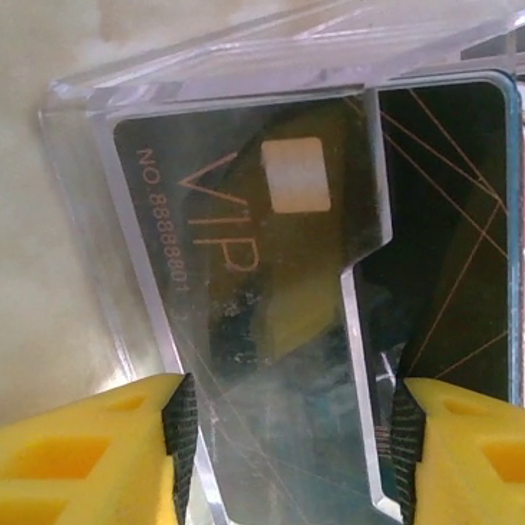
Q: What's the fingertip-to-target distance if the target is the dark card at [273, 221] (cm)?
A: 3.5 cm
